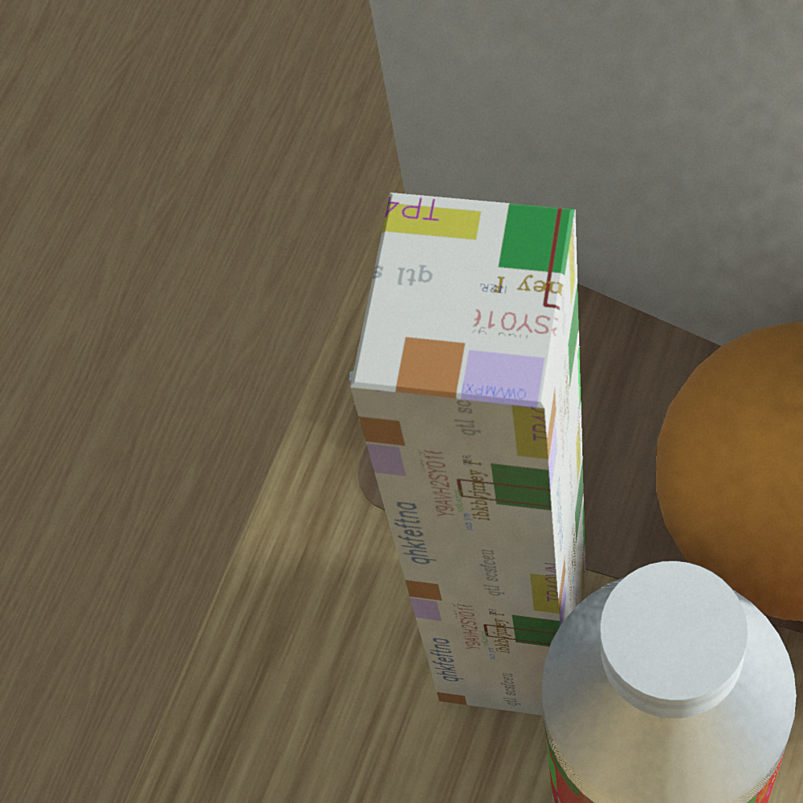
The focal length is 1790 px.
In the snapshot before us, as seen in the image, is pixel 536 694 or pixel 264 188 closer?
pixel 536 694

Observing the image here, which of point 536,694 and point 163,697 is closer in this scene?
point 536,694

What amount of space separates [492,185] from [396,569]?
11.8 cm

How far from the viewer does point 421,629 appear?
1.473ft

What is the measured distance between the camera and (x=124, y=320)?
1342mm

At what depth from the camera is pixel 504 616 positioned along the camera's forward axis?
429mm

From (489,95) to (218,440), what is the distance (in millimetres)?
820

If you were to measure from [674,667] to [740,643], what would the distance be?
0.014m

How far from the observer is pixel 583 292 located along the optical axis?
55.7cm

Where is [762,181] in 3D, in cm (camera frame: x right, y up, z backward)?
(9.2, 5.6, -45.8)

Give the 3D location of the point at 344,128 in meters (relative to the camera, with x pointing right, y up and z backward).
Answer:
(-0.044, 0.214, -1.399)

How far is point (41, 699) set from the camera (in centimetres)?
121.5

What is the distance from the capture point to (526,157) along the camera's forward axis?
0.511m

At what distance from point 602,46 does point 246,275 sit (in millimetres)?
918

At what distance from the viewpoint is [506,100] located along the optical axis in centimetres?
49.0

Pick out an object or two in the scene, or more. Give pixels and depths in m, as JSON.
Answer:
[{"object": "box", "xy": [478, 434], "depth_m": 0.338}]

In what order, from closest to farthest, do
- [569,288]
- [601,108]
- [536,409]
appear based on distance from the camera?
1. [536,409]
2. [569,288]
3. [601,108]

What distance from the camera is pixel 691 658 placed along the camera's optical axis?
365 millimetres
